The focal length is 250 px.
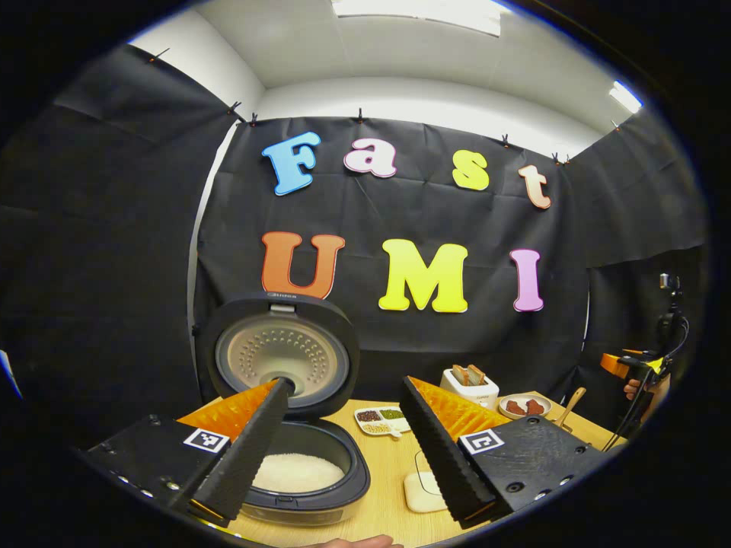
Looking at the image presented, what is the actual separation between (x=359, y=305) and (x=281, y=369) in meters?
0.517

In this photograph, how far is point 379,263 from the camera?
83.5 cm

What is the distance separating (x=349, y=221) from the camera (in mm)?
848

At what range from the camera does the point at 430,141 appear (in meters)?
0.888

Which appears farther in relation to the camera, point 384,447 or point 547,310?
point 547,310

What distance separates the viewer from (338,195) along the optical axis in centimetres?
85.7

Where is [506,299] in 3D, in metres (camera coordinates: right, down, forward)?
(0.538, 0.107, 0.810)

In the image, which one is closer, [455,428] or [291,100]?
[455,428]

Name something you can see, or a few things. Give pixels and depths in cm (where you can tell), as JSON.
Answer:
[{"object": "worktop", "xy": [378, 506]}, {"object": "wooden spoon", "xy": [569, 406]}, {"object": "rice cooker", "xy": [294, 426], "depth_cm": 28.9}]

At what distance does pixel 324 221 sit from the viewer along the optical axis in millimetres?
842

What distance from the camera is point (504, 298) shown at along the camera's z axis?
812 millimetres

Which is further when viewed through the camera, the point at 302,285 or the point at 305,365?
the point at 302,285

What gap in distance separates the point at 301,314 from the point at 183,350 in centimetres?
79.0

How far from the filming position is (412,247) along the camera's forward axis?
2.779 feet

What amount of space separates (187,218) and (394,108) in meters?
1.097

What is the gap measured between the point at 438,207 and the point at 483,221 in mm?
204

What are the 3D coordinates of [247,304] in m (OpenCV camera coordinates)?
(-0.136, 0.040, 0.256)

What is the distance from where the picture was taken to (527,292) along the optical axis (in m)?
0.800
